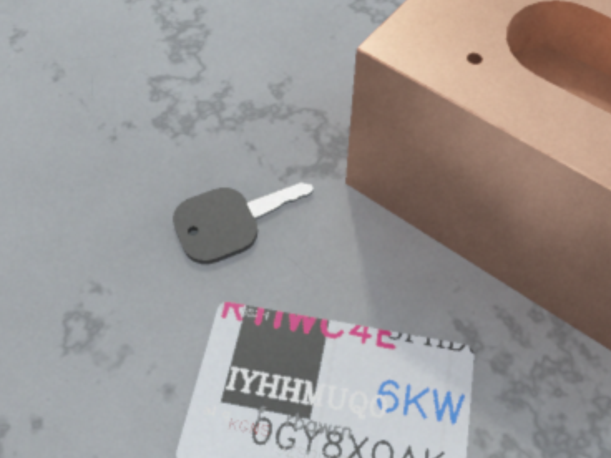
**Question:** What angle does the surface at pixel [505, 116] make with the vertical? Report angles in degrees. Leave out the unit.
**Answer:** 89

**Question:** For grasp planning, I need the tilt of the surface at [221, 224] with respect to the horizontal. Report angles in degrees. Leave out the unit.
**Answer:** 0

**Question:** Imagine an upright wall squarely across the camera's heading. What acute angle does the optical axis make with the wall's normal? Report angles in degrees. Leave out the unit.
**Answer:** 59

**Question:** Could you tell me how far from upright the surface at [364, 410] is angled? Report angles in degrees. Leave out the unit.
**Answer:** 90

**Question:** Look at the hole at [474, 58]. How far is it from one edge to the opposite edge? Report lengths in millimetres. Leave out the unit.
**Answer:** 5

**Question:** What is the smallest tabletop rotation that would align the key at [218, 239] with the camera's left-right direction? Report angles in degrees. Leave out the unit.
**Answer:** 24

